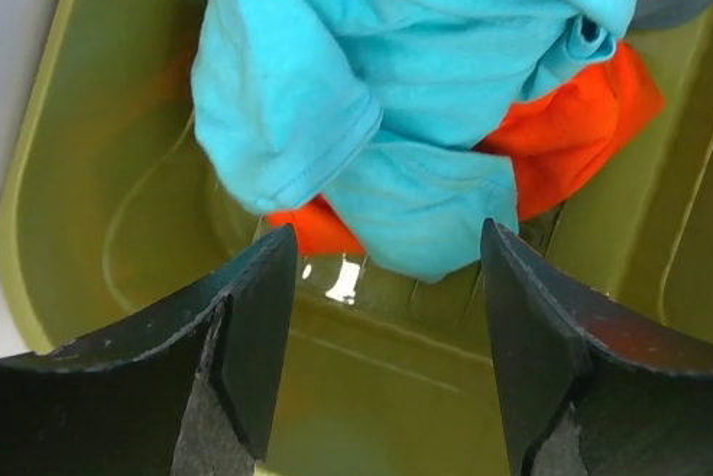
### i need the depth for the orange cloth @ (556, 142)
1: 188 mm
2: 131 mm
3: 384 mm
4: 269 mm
4

